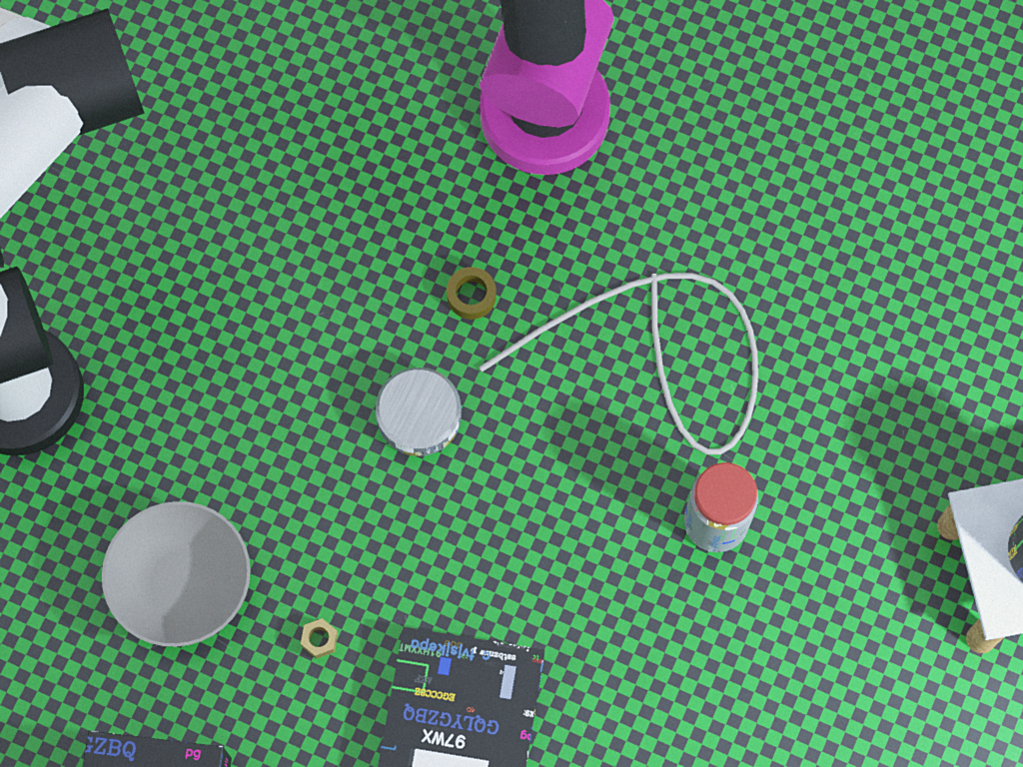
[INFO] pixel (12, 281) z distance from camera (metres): 2.18
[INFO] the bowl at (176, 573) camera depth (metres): 2.33
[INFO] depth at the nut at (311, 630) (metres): 2.30
